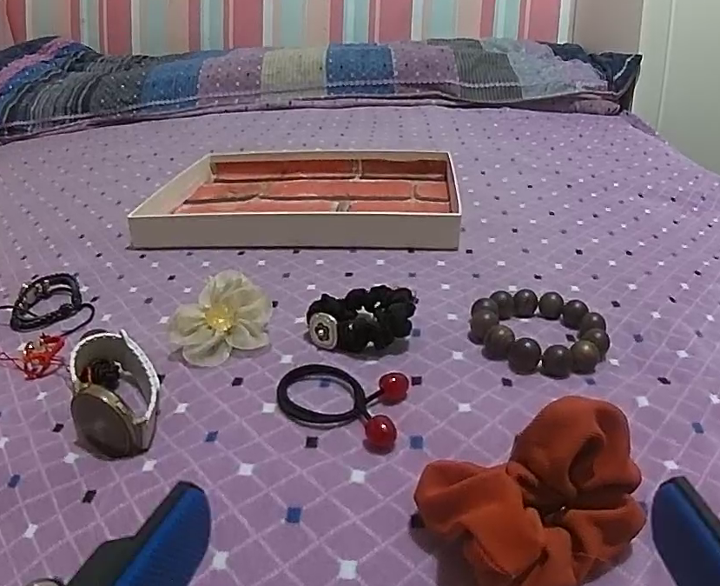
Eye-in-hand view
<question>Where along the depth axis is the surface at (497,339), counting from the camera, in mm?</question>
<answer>around 320 millimeters</answer>
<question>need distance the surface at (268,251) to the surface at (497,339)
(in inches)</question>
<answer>around 10 inches</answer>
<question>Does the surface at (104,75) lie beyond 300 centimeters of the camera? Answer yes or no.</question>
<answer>no</answer>
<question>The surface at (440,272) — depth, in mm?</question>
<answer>around 445 millimeters</answer>
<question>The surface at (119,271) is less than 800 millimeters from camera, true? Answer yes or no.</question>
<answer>yes</answer>
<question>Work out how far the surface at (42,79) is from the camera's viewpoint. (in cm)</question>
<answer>around 141 centimeters</answer>
